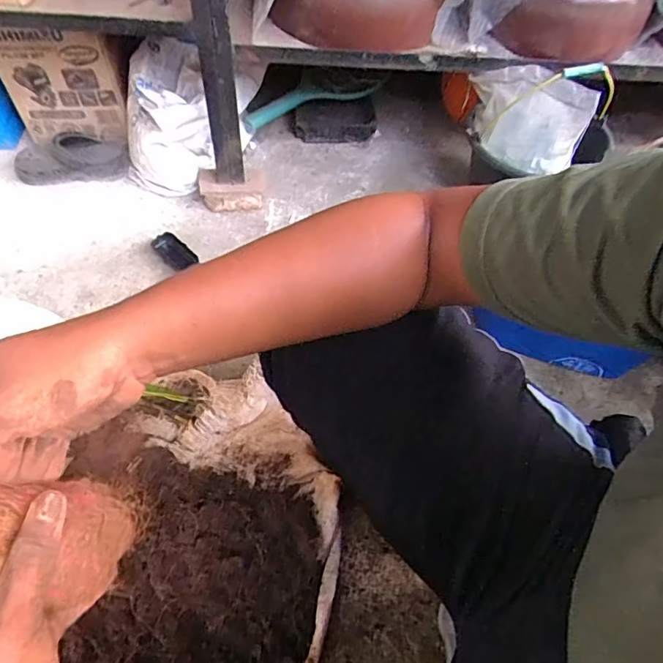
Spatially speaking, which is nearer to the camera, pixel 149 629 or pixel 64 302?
pixel 149 629

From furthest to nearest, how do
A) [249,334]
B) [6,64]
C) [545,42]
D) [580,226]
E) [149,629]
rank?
[6,64], [545,42], [149,629], [249,334], [580,226]

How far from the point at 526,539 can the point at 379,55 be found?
762mm

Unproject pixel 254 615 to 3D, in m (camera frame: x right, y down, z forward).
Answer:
(-0.102, 0.373, 0.667)

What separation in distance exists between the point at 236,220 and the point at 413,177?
420 millimetres

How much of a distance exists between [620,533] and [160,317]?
1.016 feet

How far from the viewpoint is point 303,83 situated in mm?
1106

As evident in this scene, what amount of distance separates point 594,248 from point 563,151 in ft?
2.268

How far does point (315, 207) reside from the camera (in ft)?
3.648

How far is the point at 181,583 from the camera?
0.660m

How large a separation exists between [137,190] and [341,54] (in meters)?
0.531

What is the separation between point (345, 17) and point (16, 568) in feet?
2.872

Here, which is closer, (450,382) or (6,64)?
(450,382)

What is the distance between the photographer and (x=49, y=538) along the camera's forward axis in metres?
0.277

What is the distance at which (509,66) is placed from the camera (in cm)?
86.8

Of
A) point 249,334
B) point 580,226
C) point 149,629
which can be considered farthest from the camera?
point 149,629

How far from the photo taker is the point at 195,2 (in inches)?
30.48

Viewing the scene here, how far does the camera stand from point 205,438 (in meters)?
0.800

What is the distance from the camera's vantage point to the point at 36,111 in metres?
1.082

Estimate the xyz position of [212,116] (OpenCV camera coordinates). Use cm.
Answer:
(-22.3, -40.2, 94.9)

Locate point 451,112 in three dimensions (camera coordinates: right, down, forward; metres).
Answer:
(0.269, -0.490, 1.132)

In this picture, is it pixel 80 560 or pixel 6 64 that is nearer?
pixel 80 560

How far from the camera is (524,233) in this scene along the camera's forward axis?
1.064 ft
